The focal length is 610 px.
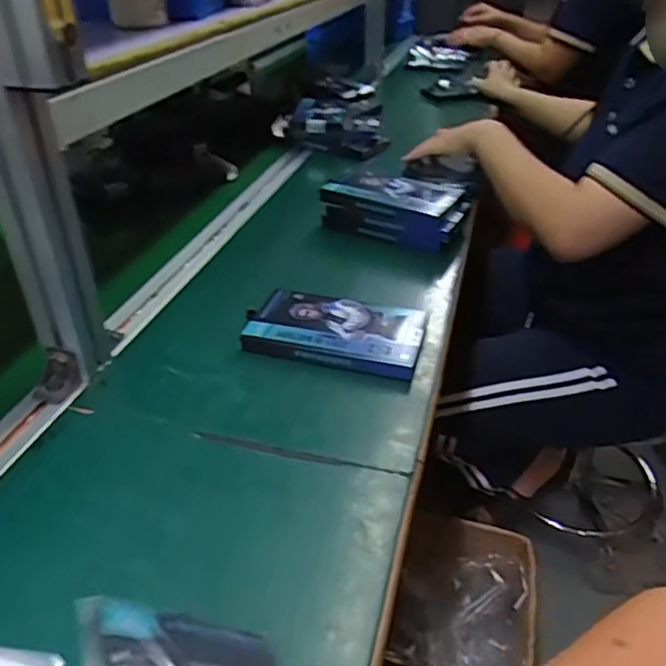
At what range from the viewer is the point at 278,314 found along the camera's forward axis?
0.60 metres

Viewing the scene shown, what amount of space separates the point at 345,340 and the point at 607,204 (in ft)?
1.26

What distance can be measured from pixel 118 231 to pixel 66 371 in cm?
42.2

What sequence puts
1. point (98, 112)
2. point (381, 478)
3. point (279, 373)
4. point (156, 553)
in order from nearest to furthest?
point (156, 553), point (381, 478), point (279, 373), point (98, 112)

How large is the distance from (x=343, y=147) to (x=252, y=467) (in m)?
0.74

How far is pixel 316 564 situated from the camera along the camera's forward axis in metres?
0.39

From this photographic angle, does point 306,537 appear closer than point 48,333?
Yes

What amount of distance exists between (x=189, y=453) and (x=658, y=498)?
3.592 ft

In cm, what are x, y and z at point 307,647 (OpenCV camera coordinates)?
(-1.4, 17.8, 34.3)

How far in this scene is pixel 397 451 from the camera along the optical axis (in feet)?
1.55

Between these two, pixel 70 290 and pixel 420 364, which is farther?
pixel 420 364

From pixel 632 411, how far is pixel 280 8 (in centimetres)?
80.2

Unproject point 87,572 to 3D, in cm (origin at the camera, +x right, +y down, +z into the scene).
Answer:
(-15.6, 15.2, 38.6)

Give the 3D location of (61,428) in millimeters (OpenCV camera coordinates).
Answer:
(-220, 78, 494)

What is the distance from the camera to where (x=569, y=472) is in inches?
48.15

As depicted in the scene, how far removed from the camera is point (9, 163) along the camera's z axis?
0.43m

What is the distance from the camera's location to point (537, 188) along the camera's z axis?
82.5 centimetres

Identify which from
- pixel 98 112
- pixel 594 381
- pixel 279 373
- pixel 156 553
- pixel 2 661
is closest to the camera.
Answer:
pixel 2 661

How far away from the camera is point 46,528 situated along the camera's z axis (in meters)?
0.41

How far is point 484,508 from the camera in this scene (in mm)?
1182

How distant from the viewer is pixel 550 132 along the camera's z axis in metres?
1.24

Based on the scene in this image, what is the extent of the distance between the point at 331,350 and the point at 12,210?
283mm

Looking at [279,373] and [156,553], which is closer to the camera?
[156,553]
